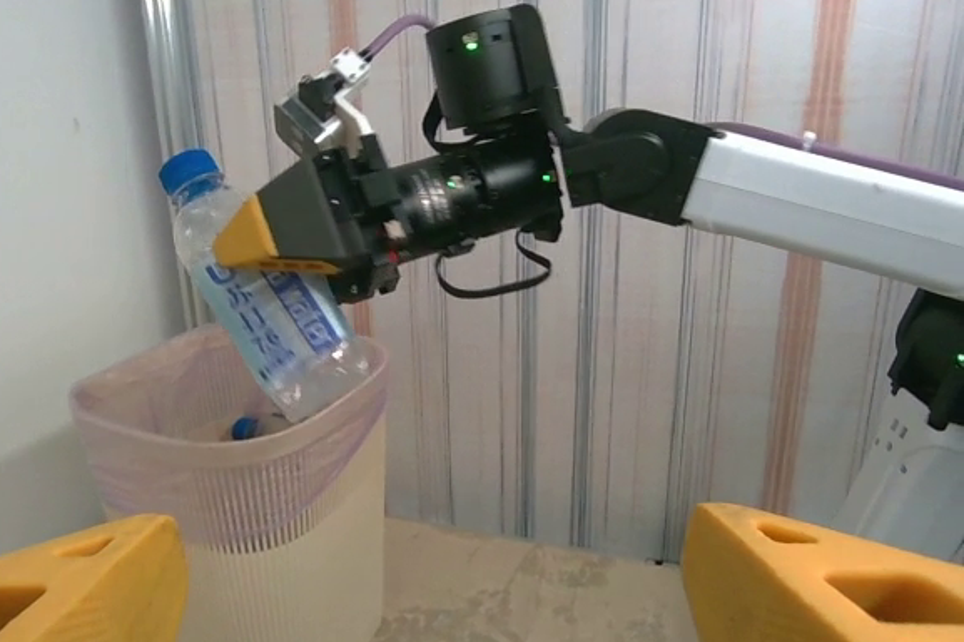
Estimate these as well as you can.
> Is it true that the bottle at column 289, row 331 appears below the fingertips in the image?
no
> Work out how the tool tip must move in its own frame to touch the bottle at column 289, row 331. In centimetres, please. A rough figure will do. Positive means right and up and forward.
-7, -10, 24
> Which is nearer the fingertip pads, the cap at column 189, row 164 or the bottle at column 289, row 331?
bottle
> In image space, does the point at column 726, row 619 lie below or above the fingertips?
below
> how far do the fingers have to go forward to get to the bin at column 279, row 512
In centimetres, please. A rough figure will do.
31
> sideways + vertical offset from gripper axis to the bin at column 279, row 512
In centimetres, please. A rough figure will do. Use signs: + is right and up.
-11, -29
